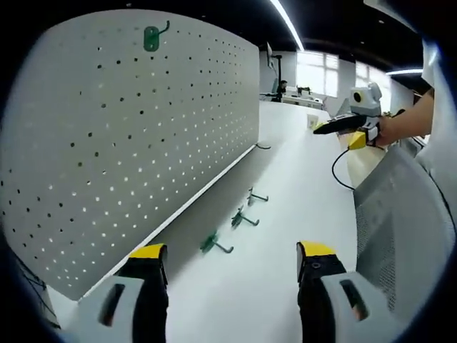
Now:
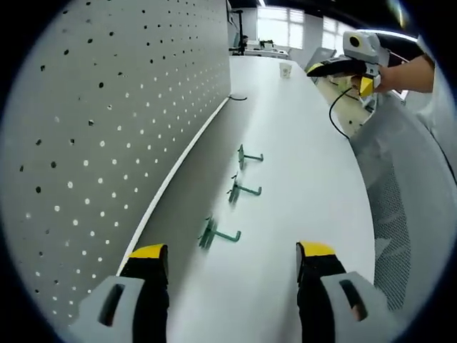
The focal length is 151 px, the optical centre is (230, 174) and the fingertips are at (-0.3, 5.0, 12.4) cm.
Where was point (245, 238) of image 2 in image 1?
[238, 252]
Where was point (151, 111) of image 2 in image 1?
[179, 153]
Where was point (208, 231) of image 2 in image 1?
[210, 240]
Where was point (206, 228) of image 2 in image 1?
[209, 237]
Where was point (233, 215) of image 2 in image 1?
[233, 235]
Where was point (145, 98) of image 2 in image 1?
[176, 143]
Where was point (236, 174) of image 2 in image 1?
[242, 207]
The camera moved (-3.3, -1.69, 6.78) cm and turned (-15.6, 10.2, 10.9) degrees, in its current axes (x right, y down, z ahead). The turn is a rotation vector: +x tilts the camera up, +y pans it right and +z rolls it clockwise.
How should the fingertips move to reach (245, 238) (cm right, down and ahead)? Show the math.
In image 1: (238, 252)
Lens distortion: too large to triangulate
Depth: about 17.4 cm
Right of the camera: about 1.8 cm
Down from the camera: about 7.8 cm
Offset = (right, down, depth) - fingertips = (1.8, 7.8, 17.4) - (-0.3, 5.0, 12.4) = (2.1, 2.8, 5.0) cm
Would the fingertips close on that exact spot? no
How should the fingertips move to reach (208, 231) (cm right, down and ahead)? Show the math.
In image 1: (210, 240)
Lens distortion: too large to triangulate
Depth: about 17.5 cm
Right of the camera: about -2.7 cm
Down from the camera: about 6.9 cm
Offset = (right, down, depth) - fingertips = (-2.7, 6.9, 17.5) - (-0.3, 5.0, 12.4) = (-2.4, 1.9, 5.1) cm
Would the fingertips close on that exact spot? no
